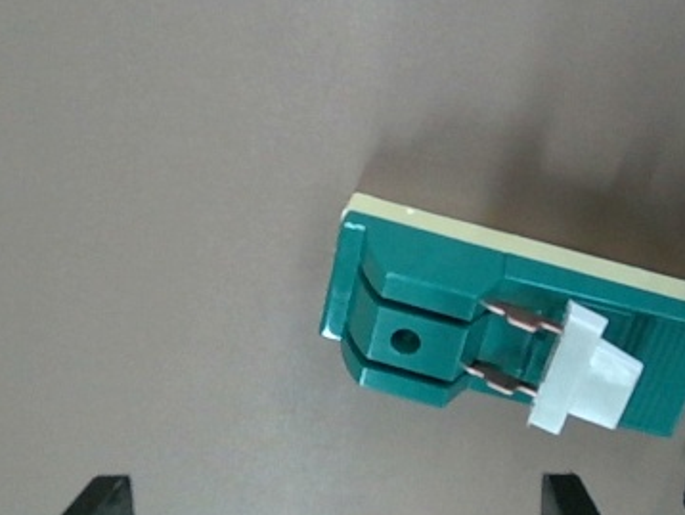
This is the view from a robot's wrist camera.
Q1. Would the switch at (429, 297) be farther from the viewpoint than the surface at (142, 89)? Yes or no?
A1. no

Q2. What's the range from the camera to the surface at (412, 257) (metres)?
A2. Maybe 0.214 metres.

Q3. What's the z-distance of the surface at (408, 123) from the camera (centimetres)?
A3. It's 23.2 centimetres away.

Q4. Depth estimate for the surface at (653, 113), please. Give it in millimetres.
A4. The camera is 214 millimetres from the surface at (653, 113).

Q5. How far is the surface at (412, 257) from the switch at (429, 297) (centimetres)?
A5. Close to 1.5 centimetres.

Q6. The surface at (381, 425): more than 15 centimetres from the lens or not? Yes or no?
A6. yes

